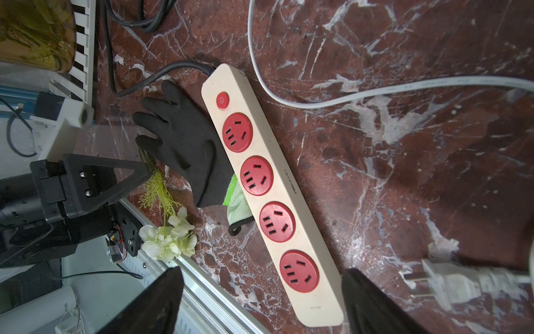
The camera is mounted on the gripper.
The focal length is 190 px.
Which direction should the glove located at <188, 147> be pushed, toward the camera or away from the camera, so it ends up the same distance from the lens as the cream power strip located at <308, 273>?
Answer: toward the camera
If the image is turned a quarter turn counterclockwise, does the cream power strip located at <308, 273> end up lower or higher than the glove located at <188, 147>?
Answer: higher
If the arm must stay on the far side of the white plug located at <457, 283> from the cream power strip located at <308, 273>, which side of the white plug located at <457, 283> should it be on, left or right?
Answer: right
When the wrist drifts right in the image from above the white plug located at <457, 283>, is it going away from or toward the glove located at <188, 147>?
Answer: away from
